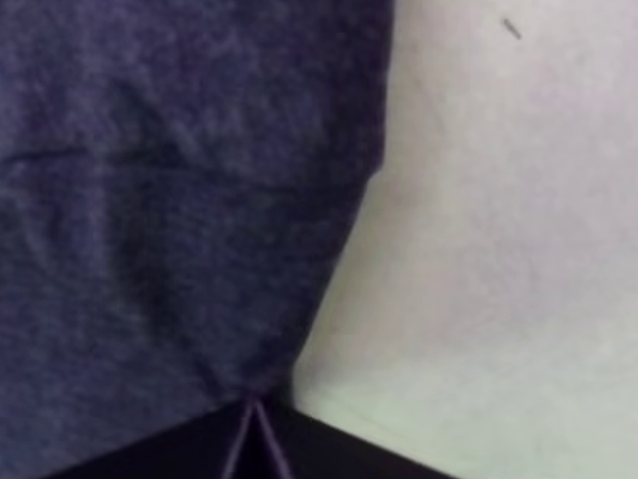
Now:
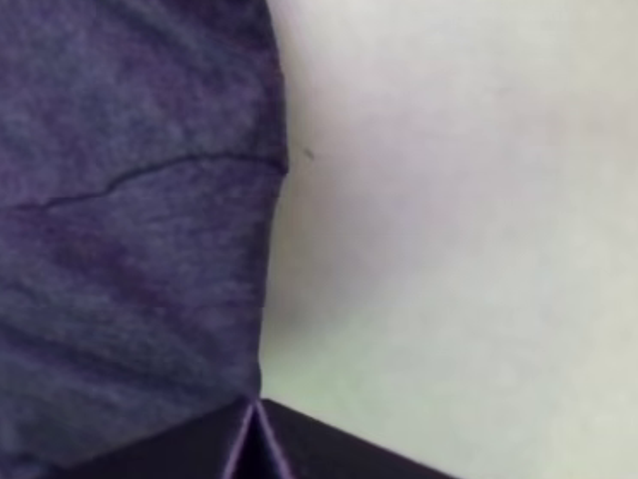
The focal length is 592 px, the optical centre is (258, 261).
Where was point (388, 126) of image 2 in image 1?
out of view
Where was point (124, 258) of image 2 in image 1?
[120, 246]
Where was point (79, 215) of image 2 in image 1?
[21, 168]
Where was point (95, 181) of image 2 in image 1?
[45, 97]
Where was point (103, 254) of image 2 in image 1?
[77, 240]
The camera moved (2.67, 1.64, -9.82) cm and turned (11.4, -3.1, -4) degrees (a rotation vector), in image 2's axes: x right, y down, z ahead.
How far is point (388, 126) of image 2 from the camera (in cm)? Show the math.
Same point in image 1: out of view, so can't triangulate
Estimated depth ~ 16.8 cm
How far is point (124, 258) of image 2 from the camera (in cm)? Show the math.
Same point in image 1: (120, 246)
Lens distortion: small
Corrected for the turn = (120, 246) rotated by (-11.4, 3.1, 4) degrees = (149, 356)
Disparity in y = 356 - 258 = 98 px
Pixels from centre = 356 - 261 = 95 px
Depth = (focal length * move down - pixels from centre * move ahead) / disparity = (592 * 1.64 - 95 * (-9.82)) / 98 = (970.88 - (-932.9)) / 98 = 1903.78 / 98 = 19.4 cm
